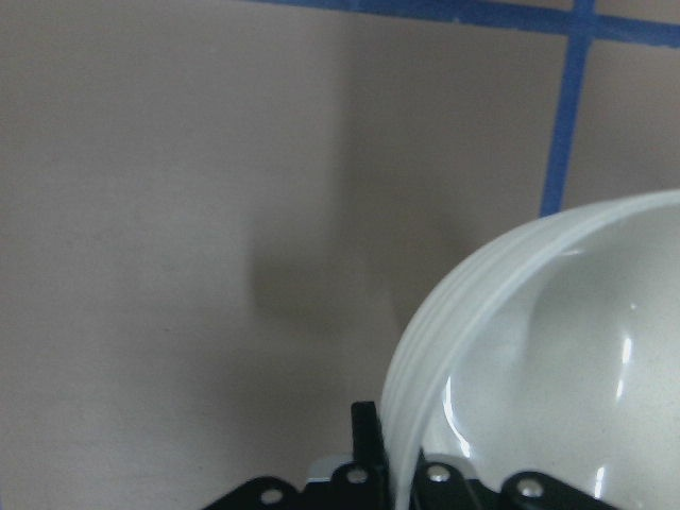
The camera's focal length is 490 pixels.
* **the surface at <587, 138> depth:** 218 millimetres
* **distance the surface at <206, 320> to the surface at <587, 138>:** 184 millimetres
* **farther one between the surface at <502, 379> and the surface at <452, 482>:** The surface at <502, 379>
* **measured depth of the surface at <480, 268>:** 136 millimetres
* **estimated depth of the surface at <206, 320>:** 209 millimetres
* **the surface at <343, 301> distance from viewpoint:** 216 millimetres
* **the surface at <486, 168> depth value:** 214 millimetres
